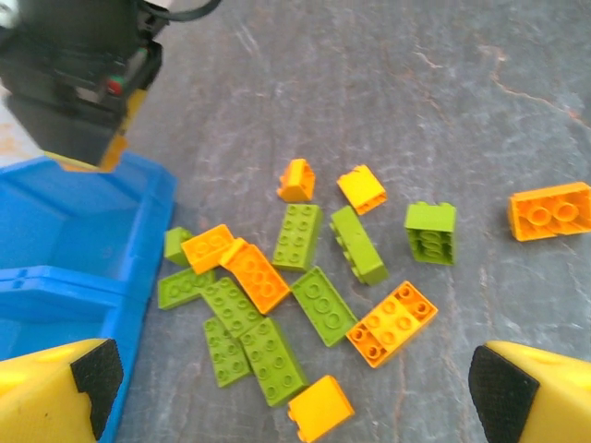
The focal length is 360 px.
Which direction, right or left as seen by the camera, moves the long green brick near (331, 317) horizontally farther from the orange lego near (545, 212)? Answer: left
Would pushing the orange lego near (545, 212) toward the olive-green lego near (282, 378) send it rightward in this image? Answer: no
